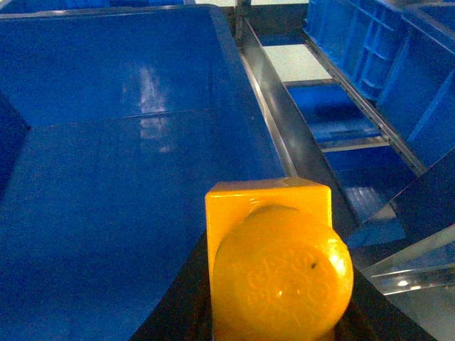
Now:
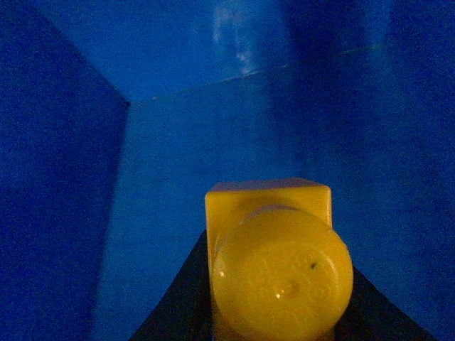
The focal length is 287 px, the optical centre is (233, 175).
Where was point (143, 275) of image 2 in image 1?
[25, 240]
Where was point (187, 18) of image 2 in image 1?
[81, 70]
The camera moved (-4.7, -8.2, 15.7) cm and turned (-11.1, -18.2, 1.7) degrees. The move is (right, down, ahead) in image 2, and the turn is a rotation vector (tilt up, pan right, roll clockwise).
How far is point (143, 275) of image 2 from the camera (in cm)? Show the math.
In image 1: (25, 240)
Lens distortion: small
With the camera's turn undone = (25, 240) rotated by (11.1, 18.2, -1.7) degrees = (145, 182)
Disparity in y = 182 − 275 = -93 px
Pixels from centre = 182 − 175 = 7 px
Depth = (focal length × move down − pixels from centre × move ahead) ÷ disparity = (287 × (-8.2) − 7 × 15.7) ÷ (-93) = (-2353.4 − 109.9) ÷ (-93) = -2463.3 ÷ (-93) = 26.5 cm
